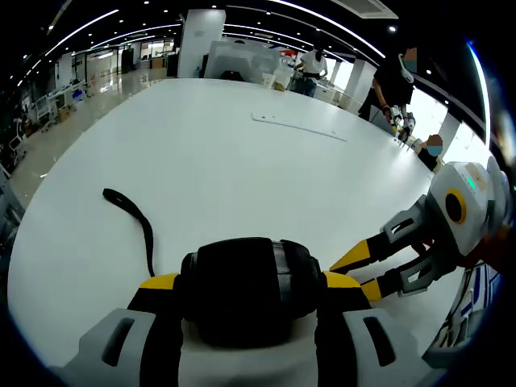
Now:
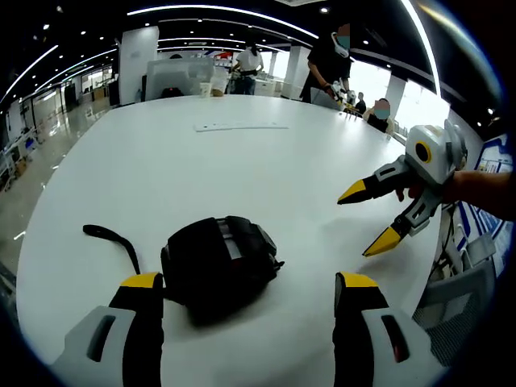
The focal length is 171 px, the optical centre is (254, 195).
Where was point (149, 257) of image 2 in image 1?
[166, 245]
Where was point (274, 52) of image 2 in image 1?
[338, 61]
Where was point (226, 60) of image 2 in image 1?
[290, 58]
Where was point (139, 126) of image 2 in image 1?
[192, 100]
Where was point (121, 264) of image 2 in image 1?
[134, 242]
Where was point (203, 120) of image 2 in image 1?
[260, 110]
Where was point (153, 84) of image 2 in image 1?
[214, 64]
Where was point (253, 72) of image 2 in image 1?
[316, 75]
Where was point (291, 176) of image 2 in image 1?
[343, 195]
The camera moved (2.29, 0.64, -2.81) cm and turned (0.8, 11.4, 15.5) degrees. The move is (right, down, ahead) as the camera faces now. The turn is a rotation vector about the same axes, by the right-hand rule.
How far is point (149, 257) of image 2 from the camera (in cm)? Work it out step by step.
Same point in image 1: (166, 245)
Lens distortion: too large to triangulate
Depth by eye ≈ 15.8 cm
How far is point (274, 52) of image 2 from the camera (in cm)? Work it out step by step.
Same point in image 1: (338, 61)
Lens distortion: too large to triangulate
Depth by eye ≈ 455.7 cm
